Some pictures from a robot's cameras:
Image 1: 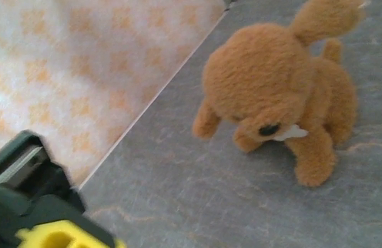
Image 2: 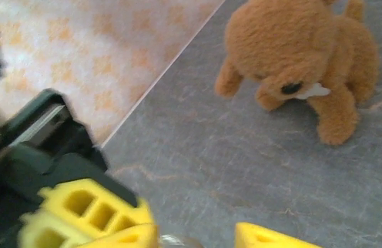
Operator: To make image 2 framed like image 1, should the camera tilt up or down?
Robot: up
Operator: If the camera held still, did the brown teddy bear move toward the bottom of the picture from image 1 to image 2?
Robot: no
